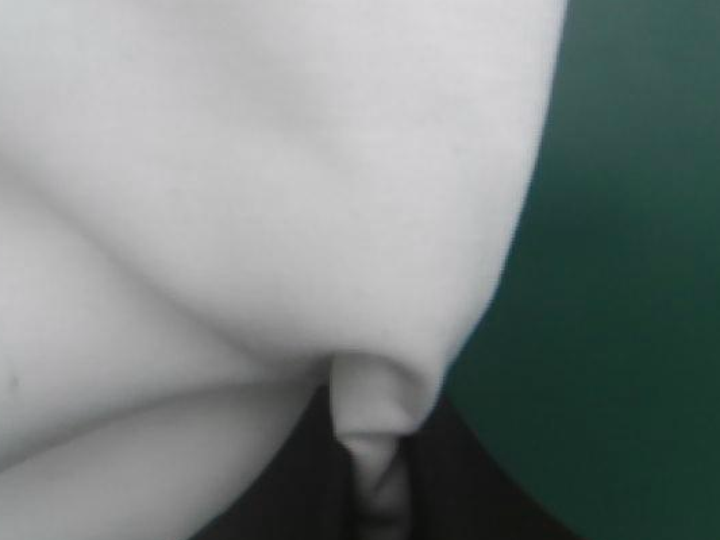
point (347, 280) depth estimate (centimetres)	12.0
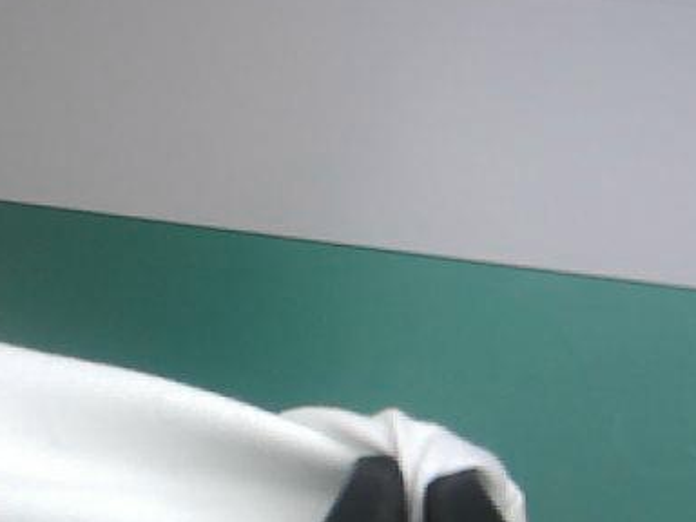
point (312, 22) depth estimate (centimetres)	85.4
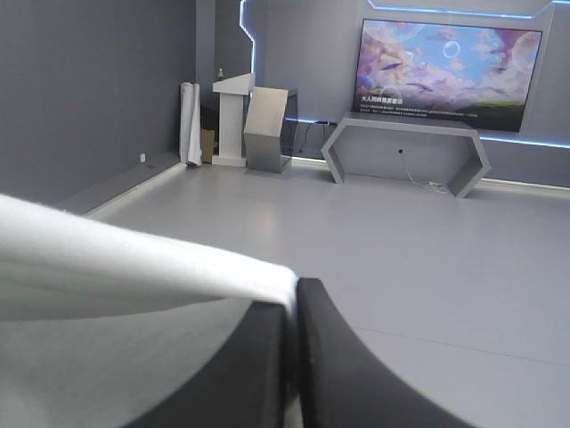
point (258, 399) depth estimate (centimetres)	6.7
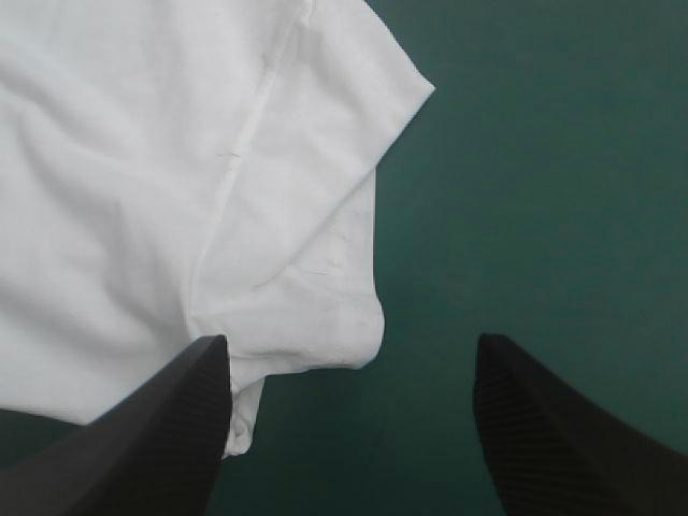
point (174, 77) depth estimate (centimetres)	27.6
